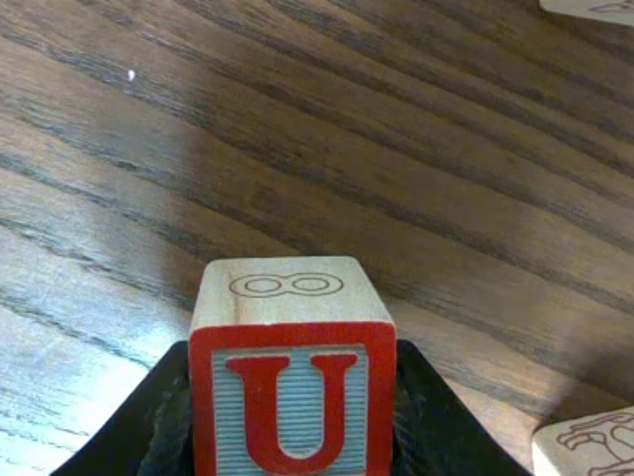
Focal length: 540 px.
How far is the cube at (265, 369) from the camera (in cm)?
7.6
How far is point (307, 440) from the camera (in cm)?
7.5
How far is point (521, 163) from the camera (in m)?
0.106
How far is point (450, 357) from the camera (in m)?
0.113
